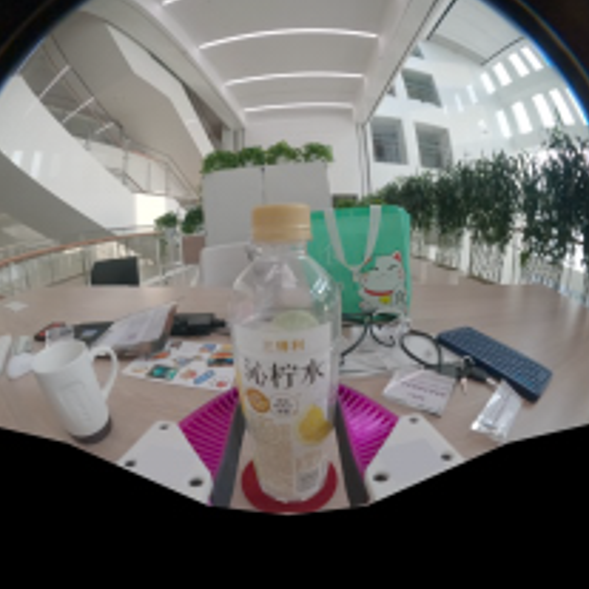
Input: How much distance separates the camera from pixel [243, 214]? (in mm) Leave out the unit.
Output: 2824
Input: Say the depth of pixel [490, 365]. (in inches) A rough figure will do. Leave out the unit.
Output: 11
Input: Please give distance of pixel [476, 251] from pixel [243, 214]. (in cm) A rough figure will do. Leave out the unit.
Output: 289
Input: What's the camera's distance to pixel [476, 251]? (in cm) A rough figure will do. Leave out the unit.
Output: 237
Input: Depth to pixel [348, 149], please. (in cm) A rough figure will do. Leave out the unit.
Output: 658
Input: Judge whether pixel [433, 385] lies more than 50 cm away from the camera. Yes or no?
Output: no
